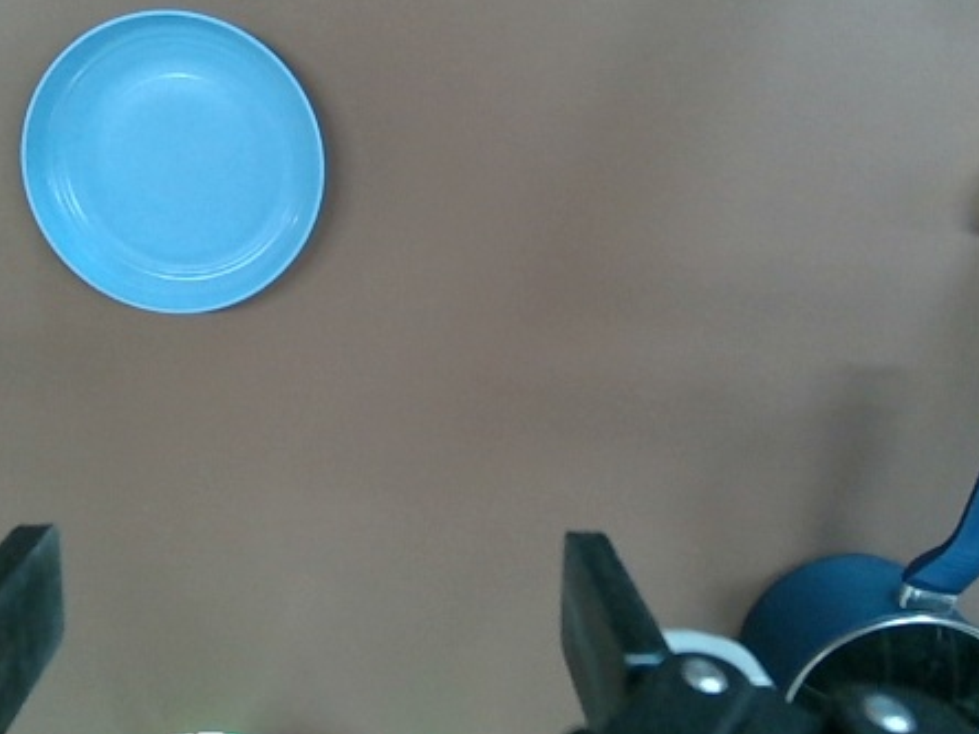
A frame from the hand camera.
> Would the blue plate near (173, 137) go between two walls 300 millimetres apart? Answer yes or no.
yes
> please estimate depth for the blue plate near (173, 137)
It's about 575 millimetres away.
